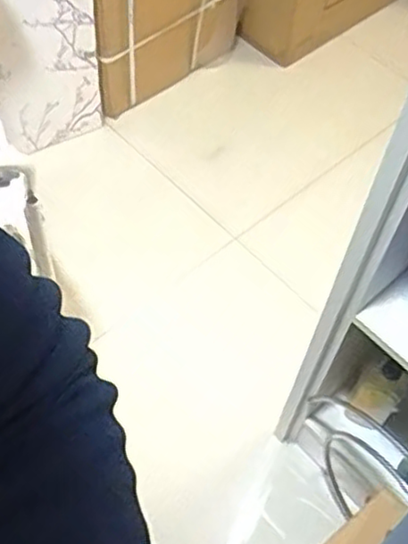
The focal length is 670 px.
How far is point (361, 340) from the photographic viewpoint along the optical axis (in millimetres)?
1060

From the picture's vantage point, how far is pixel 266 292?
1535 millimetres

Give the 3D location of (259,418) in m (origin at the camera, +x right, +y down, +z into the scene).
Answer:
(0.135, 0.357, 1.664)

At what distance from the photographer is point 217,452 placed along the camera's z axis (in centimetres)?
173.9

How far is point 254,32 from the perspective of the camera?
174.8 cm

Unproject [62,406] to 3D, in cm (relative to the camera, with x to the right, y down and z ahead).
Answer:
(-6.5, 6.1, 30.9)

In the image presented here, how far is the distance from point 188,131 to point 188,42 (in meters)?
0.248

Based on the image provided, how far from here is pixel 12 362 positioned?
29.6cm

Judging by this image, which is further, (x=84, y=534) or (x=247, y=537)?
(x=247, y=537)

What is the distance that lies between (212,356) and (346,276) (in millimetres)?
845

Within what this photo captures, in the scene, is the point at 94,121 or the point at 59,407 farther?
the point at 94,121

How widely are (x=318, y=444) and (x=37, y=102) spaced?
932mm

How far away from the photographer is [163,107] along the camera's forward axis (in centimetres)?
183.1

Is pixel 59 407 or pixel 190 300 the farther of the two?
pixel 190 300

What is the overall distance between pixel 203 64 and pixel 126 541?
1.635m

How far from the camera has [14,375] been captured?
29.6 centimetres

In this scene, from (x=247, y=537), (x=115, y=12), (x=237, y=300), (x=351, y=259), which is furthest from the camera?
(x=247, y=537)

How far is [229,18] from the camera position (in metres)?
1.715

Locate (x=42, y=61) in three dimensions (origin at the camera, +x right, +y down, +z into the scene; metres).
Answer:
(-0.345, -0.448, 1.396)

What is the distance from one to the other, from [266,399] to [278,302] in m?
0.265

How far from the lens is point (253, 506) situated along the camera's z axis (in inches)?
67.37

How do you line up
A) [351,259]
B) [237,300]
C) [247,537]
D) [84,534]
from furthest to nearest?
[247,537], [237,300], [351,259], [84,534]

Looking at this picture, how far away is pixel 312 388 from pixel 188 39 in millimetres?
1016
